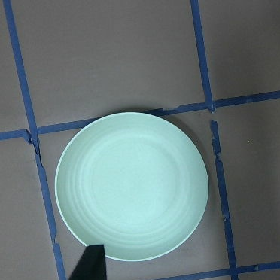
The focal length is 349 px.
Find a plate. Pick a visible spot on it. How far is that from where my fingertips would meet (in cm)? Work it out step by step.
Where the fingertips would meet: pixel (209, 253), depth: about 16.0 cm
Plate: pixel (131, 185), depth: about 48.7 cm
Ahead = object depth - fingertip depth = 48.7 - 16.0 = 32.7 cm
Right of the fingertips: about -8.4 cm
Down from the fingertips: about 2.3 cm
Total distance = sqrt(ahead^2 + right^2 + down^2) = sqrt(32.7^2 + (-8.4)^2 + 2.3^2) = 33.8 cm
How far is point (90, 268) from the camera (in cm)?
12.8
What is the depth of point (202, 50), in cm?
47.2
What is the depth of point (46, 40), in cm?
46.9
